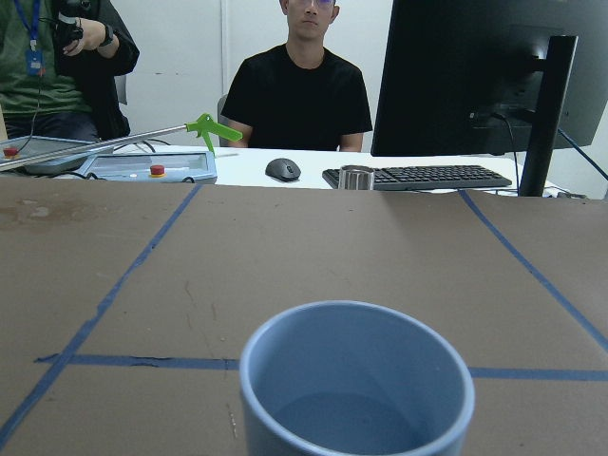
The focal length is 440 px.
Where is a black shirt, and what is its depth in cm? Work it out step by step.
Pixel: (302, 90)
Edge pixels: (229, 94), (367, 100)
Size in the image = √((367 - 229)² + (100 - 94)²) = 138 px
True size ≈ 49.2 cm
Distance = focal length × true size / size in the image = 440 × 49.2 / 138 = 156.9 cm
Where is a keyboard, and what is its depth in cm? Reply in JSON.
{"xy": [418, 177], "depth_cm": 105.8}
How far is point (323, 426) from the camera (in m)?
0.193
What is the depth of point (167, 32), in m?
2.345
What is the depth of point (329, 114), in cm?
153.6
